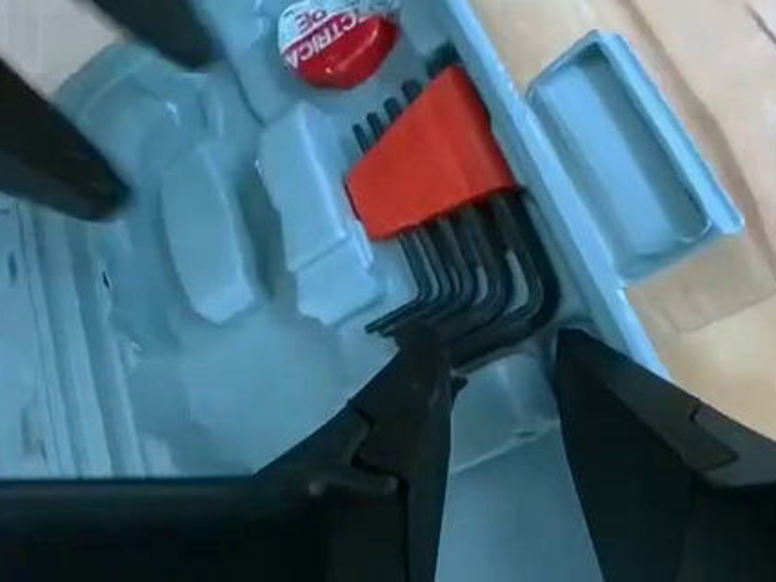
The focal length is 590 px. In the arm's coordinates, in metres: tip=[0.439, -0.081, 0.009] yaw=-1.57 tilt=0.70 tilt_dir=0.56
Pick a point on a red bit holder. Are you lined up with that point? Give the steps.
Red bit holder: at (431, 170)
Going straight down, the gripper lands at: (525, 358)
Error right in the image ≈ -0.016 m
Error up in the image ≈ 0.038 m
Image right, in the arm's axes = (cos(yaw), sin(yaw)) = (cos(-1.57), sin(-1.57)) = (0.001, -1.000)
Image up, in the arm's axes = (-sin(yaw), cos(yaw)) = (1.000, 0.001)
Move = error right × image right + error up × image up = -0.016 × (0.001, -1.000) + 0.038 × (1.000, 0.001) = (0.038, 0.016) m
New position = tip + move = (0.439, -0.081) + (0.038, 0.016) = (0.477, -0.065) m
Distance to move = √(0.038² + 0.016²) = 0.041 m
Lined up (within 0.02 m)? 0.041 ≥ 0.02, so no
